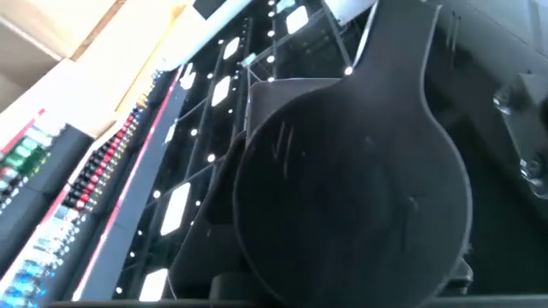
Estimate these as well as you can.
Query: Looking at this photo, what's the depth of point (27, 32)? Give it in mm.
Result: 645 mm.
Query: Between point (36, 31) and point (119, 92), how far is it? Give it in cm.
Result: 28.8 cm.
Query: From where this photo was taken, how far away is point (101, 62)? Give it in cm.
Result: 92.4 cm.
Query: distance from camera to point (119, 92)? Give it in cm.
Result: 91.9 cm.
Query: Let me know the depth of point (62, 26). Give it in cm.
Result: 64.2 cm.
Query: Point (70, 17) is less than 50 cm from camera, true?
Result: Nope.
